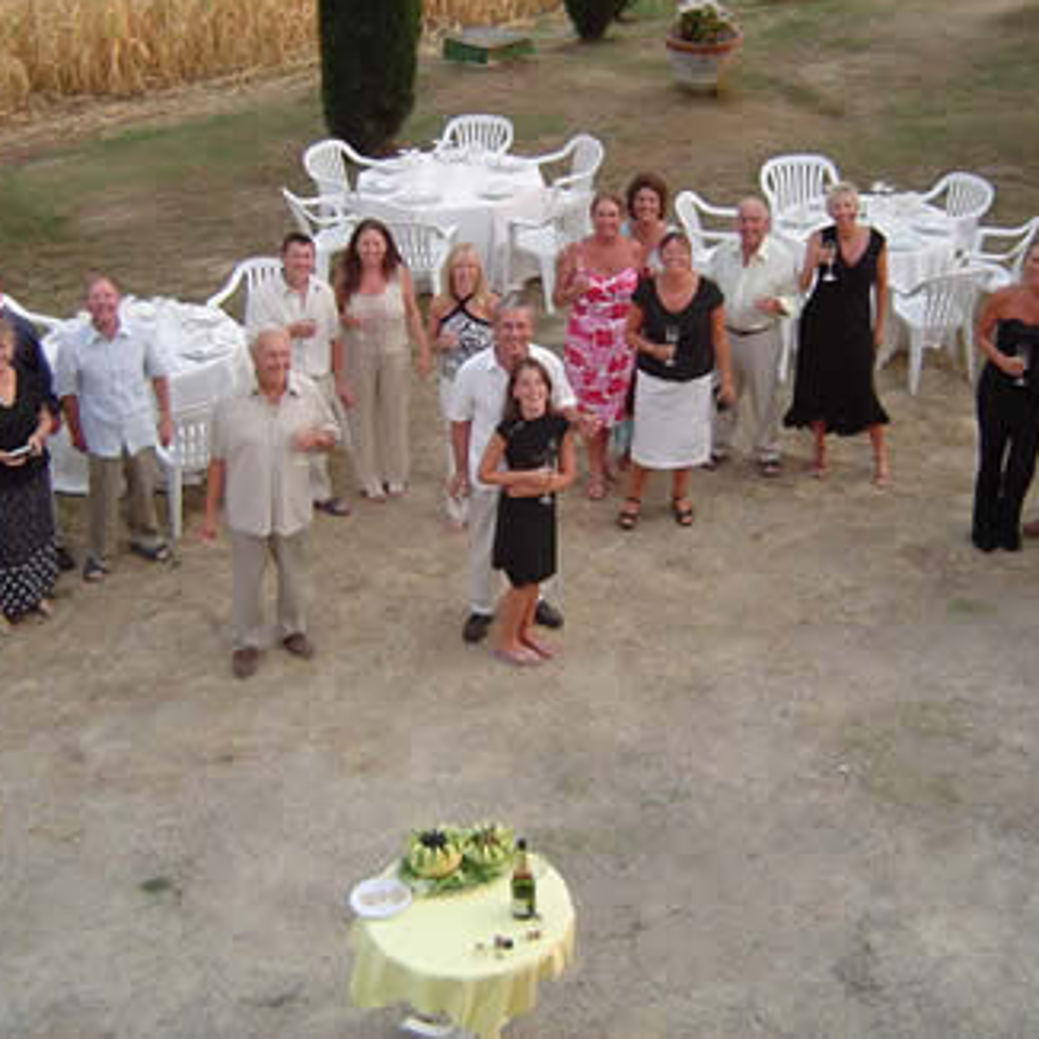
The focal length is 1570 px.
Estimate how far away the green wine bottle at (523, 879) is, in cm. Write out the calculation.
Opposite edges: (523, 838), (525, 921)
Physical size ≈ 24.1 cm
Apparent size = √((525 − 523)² + (921 − 838)²) = 83 px
Depth = focal length × physical size ÷ apparent size = 1570 × 24.1 ÷ 83 = 455.9 cm
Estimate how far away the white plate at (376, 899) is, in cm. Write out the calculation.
Opposite edges: (348, 897), (412, 897)
Physical size ≈ 19.0 cm
Apparent size = 412 − 348 = 64 px
Depth = focal length × physical size ÷ apparent size = 1570 × 19.0 ÷ 64 = 466.1 cm
